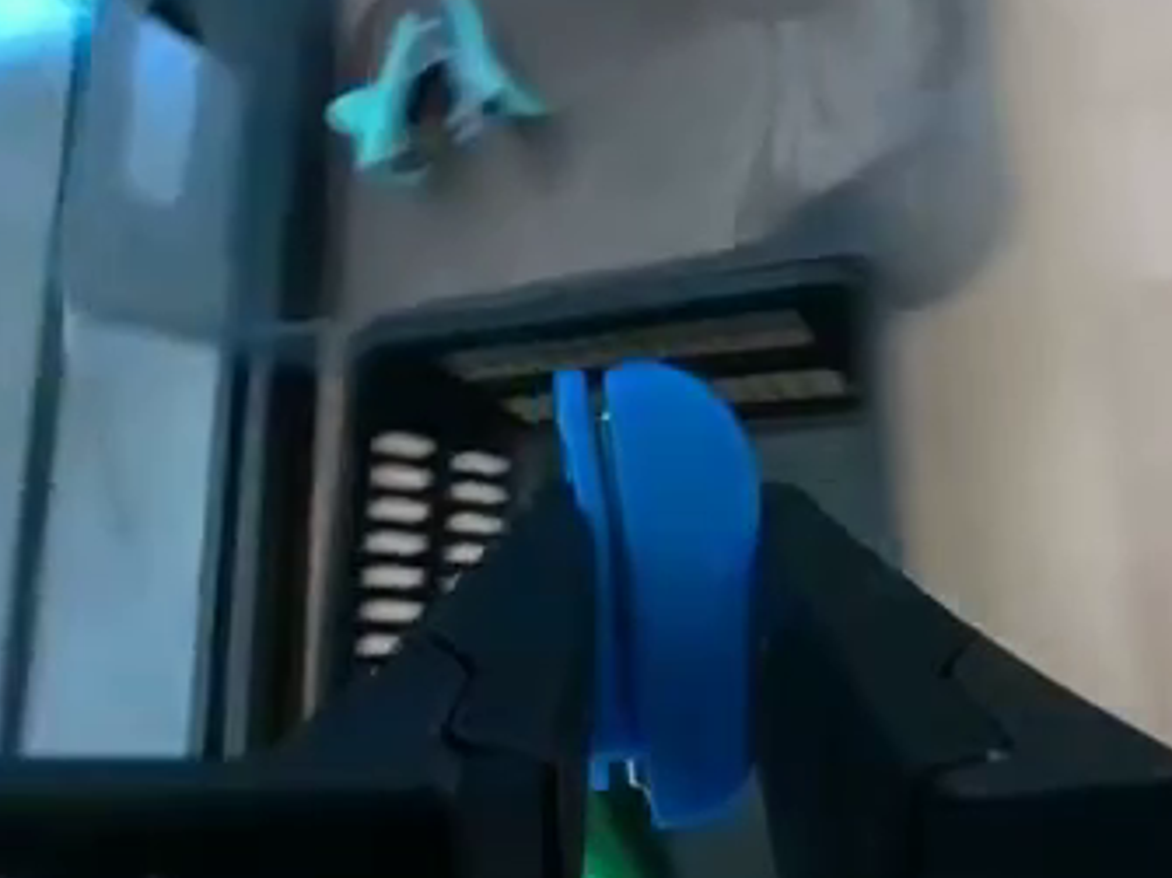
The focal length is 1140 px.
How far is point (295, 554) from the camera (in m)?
0.25
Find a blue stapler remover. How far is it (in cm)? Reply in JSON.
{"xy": [662, 575], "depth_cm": 9.3}
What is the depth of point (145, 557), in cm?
148.4
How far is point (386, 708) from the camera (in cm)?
6.5
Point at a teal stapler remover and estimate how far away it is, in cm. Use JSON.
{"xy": [428, 85], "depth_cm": 29.7}
